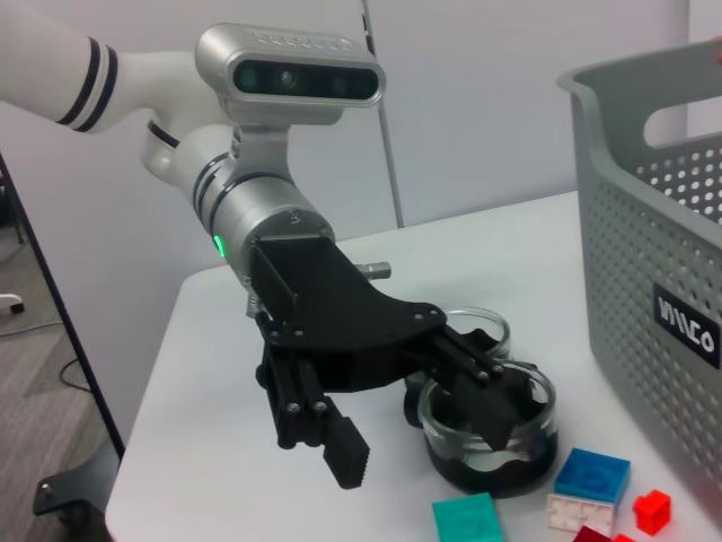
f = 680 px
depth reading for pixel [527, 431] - 36.2 cm
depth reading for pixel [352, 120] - 69.8 cm
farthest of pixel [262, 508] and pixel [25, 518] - pixel [25, 518]
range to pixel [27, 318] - 250.1 cm
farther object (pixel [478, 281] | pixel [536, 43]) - pixel [536, 43]
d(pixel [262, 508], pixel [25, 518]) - 137.2 cm
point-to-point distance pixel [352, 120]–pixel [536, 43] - 20.4 cm
